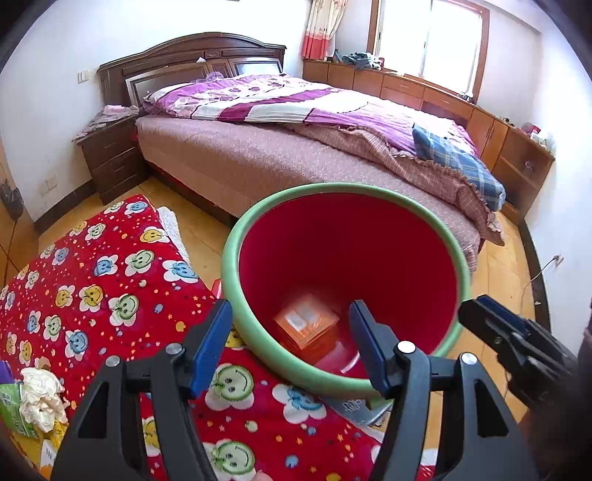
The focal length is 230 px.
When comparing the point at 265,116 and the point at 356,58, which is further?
the point at 356,58

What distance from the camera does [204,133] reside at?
2.674ft

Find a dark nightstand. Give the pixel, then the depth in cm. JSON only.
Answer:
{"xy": [111, 155], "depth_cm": 105.0}

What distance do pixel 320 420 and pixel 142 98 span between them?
1.932 meters

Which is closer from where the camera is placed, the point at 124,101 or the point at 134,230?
the point at 134,230

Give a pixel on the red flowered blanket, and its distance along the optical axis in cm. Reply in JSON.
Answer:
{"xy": [111, 277], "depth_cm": 18.4}

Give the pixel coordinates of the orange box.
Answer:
(307, 329)

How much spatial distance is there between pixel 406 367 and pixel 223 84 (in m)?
1.911

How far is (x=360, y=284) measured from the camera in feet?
1.187

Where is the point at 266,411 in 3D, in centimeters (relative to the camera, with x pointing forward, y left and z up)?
(12.0, 1.8, -11.0)

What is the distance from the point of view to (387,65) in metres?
2.185

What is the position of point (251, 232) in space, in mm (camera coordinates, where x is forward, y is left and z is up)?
(220, 41, 12)

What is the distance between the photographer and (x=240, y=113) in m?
0.878

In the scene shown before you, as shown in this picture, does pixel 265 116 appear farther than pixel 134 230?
Yes

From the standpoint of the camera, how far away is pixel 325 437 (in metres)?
0.108

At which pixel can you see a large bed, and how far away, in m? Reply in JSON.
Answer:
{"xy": [296, 148], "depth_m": 0.695}

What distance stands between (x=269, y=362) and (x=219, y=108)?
1.169m

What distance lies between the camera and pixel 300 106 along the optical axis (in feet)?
2.532

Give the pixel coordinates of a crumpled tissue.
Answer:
[39,392]

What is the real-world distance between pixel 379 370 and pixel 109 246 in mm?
303

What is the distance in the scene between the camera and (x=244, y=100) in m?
1.114

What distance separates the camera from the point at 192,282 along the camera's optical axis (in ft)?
0.641

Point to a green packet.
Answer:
(11, 403)
